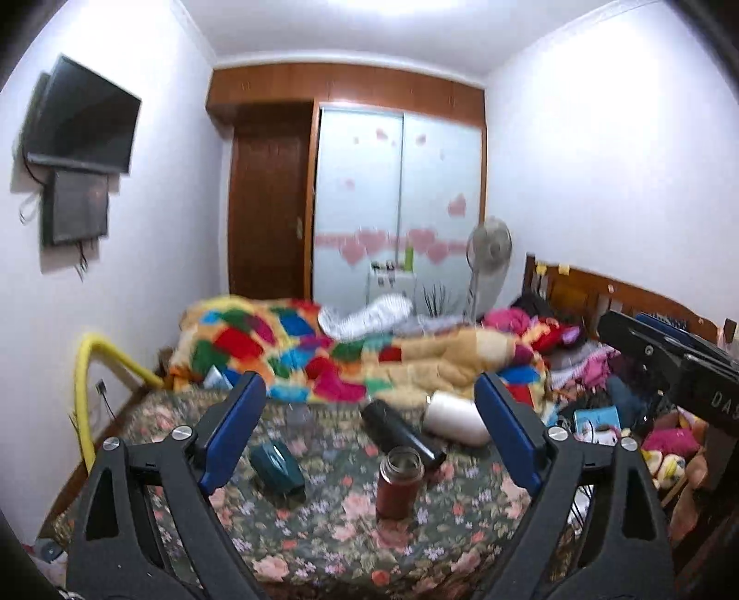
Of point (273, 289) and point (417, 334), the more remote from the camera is point (273, 289).
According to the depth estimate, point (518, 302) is 157cm from the camera.
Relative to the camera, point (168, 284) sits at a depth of 166cm.
